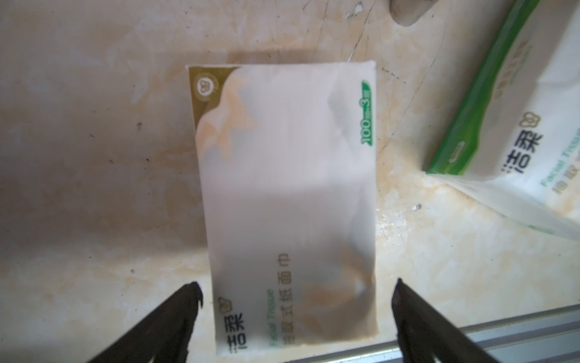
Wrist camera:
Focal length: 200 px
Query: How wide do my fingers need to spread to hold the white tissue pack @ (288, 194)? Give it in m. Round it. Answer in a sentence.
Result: Width-wise, the white tissue pack @ (288, 194) comes in at 0.08 m.
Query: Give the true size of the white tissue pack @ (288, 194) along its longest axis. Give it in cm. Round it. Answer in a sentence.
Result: The overall length of the white tissue pack @ (288, 194) works out to 12 cm.
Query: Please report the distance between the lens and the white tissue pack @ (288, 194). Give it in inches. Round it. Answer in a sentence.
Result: In this image, the depth of the white tissue pack @ (288, 194) is roughly 4 in.
